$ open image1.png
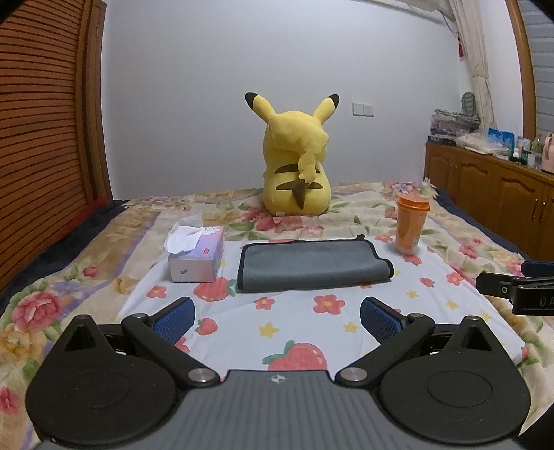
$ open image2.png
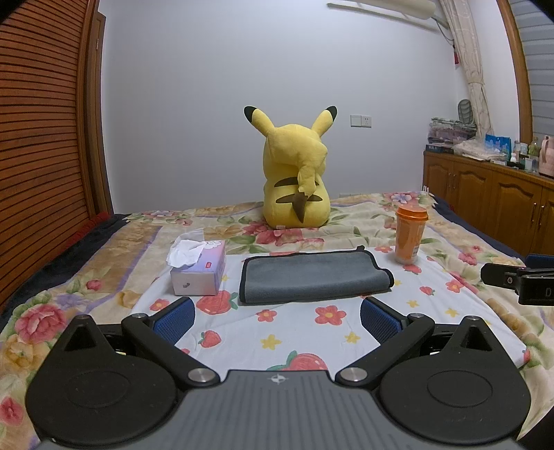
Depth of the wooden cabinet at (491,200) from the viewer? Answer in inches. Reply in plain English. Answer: Approximately 45.1 in.
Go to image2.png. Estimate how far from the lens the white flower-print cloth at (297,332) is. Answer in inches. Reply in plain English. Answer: Roughly 15.1 in from the viewpoint.
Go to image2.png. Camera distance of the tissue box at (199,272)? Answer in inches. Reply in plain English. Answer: Around 18.3 in.
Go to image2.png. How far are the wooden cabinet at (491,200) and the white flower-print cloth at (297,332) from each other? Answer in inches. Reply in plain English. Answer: My estimate is 59.1 in.
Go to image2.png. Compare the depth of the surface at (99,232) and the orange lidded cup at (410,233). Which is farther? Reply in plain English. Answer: The surface at (99,232) is deeper.
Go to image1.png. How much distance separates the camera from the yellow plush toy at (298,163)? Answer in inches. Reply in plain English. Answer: Depth: 30.5 in.
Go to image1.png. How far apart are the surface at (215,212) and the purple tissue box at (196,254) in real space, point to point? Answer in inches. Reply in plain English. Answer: approx 19.0 in
